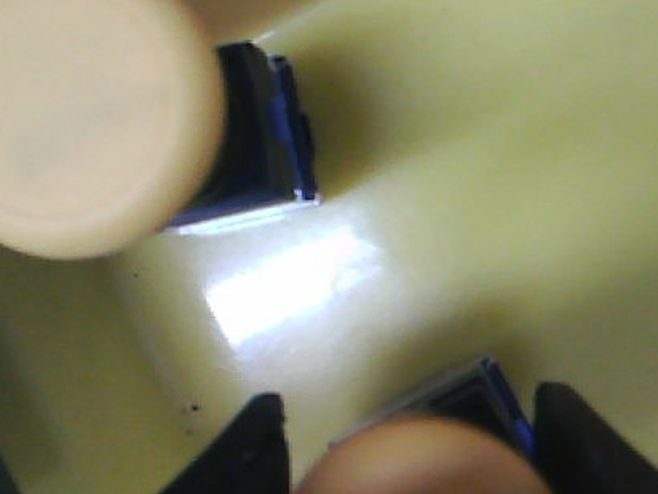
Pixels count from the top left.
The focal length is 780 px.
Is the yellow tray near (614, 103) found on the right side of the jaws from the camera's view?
Yes
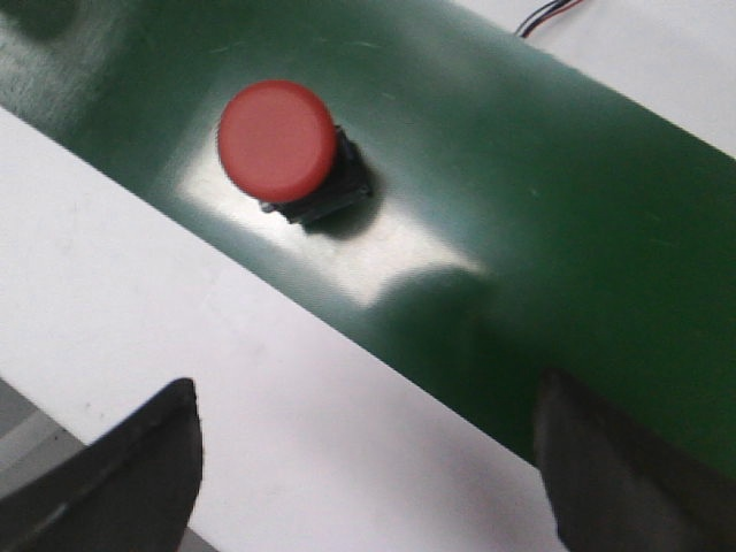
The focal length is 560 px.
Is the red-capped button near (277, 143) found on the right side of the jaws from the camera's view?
No
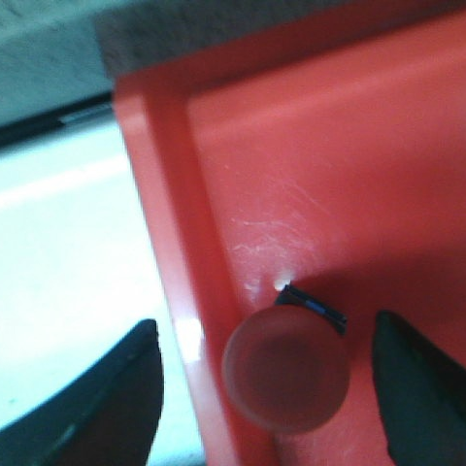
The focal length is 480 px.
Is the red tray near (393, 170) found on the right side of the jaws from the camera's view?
Yes
